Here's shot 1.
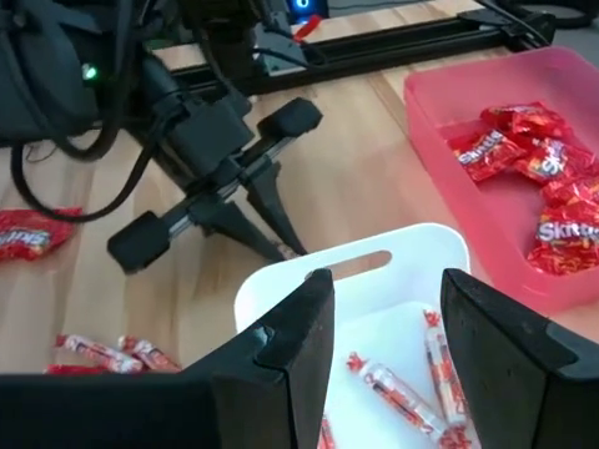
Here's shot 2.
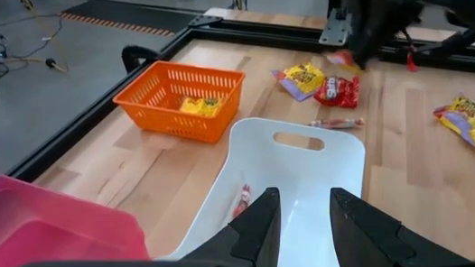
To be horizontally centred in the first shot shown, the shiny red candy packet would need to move left.
